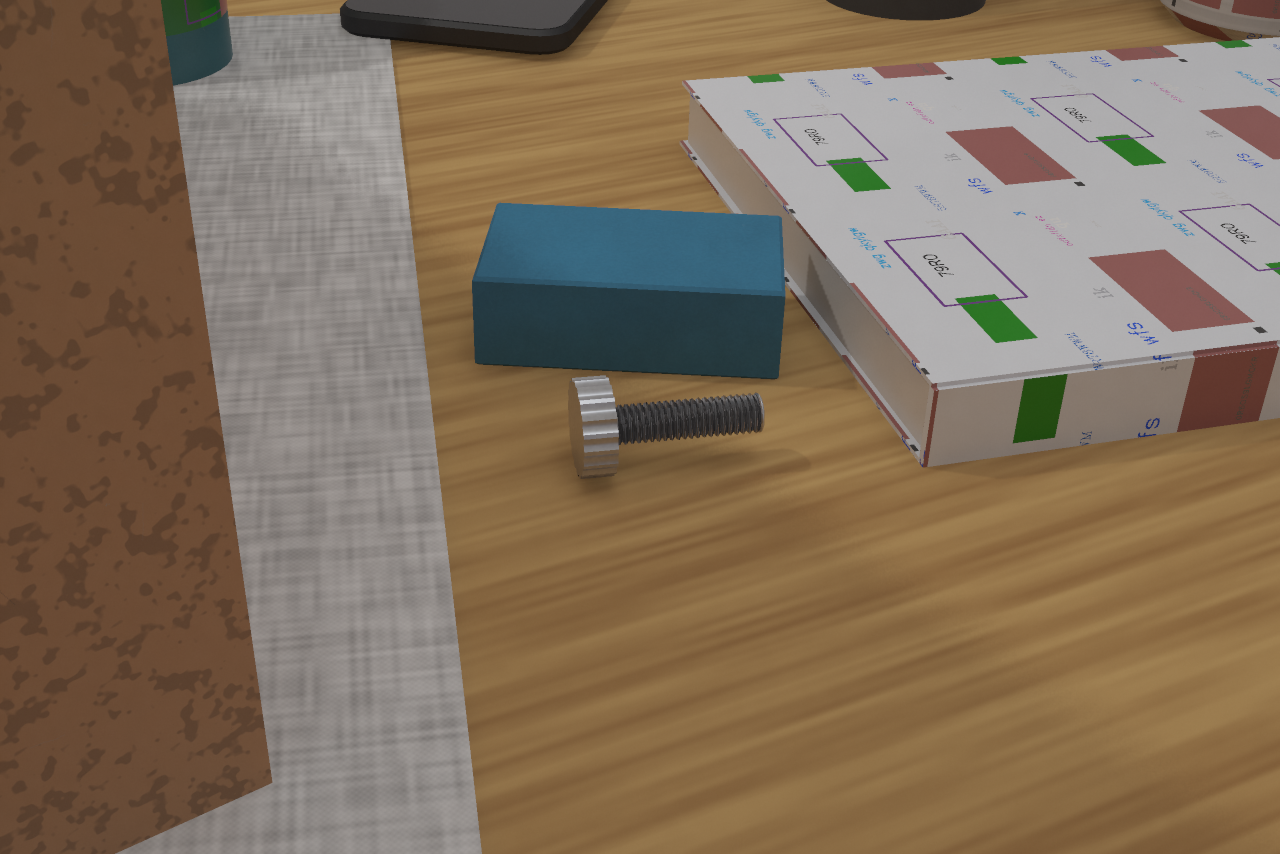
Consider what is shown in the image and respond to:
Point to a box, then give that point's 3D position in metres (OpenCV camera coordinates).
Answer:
[630, 291], at (-0.002, -0.028, 0.320)

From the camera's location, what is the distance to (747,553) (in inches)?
10.96

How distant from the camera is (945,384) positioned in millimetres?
295

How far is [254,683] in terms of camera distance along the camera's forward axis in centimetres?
21.5

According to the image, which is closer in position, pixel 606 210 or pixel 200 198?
pixel 606 210

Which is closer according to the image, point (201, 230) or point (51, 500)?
point (51, 500)

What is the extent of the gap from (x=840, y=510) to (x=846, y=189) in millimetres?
107

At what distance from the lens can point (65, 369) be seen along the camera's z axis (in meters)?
0.177

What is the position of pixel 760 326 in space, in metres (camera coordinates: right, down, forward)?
(0.025, -0.021, 0.322)

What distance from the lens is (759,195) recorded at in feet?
1.257

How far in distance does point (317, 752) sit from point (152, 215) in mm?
92

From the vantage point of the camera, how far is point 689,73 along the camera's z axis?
48.7 cm

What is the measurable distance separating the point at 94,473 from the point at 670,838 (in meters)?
0.095

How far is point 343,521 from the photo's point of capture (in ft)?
0.919

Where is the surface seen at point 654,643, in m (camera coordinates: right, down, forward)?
(0.002, 0.036, 0.257)

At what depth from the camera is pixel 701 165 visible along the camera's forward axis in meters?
0.423

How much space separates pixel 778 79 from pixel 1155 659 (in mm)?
225

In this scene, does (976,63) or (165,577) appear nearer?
(165,577)
